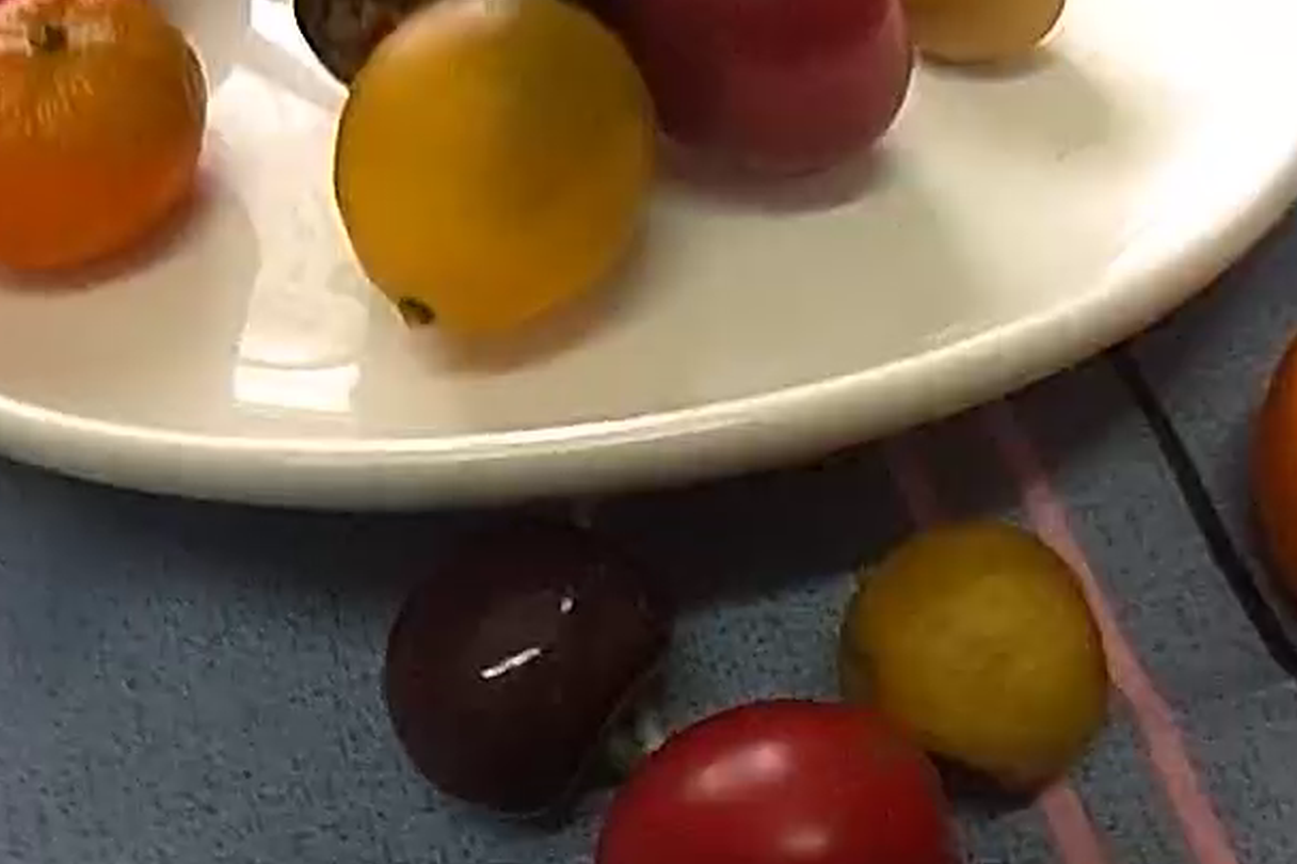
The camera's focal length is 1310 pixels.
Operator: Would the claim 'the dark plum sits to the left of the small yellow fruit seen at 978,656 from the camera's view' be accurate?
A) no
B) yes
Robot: B) yes
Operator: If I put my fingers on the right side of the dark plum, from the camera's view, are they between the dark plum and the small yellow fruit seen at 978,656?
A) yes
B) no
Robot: A) yes
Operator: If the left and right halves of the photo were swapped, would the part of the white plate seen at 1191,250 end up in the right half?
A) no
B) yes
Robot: A) no
